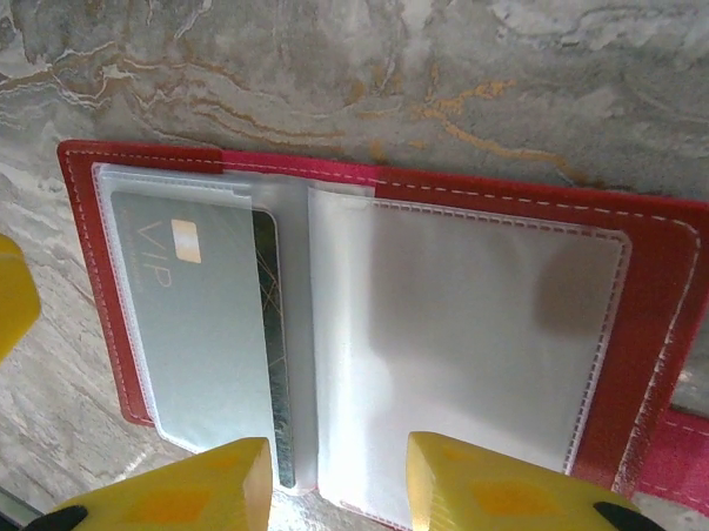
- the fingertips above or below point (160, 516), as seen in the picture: above
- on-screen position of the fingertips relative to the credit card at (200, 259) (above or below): below
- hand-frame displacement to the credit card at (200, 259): 3.5 cm to the left, 2.7 cm up, 4.1 cm forward
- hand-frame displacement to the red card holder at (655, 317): 5.5 cm to the right, 3.3 cm up, 0.1 cm back
